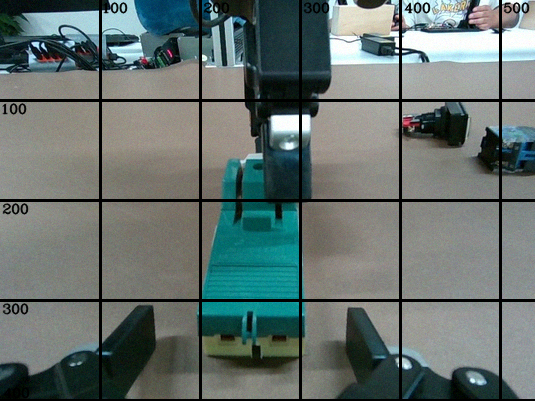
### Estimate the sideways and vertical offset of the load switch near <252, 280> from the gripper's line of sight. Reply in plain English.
Needs 3 mm to the right and 31 mm up to point at the load switch near <252, 280>.

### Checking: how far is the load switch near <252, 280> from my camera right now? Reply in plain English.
140 mm, roughly.

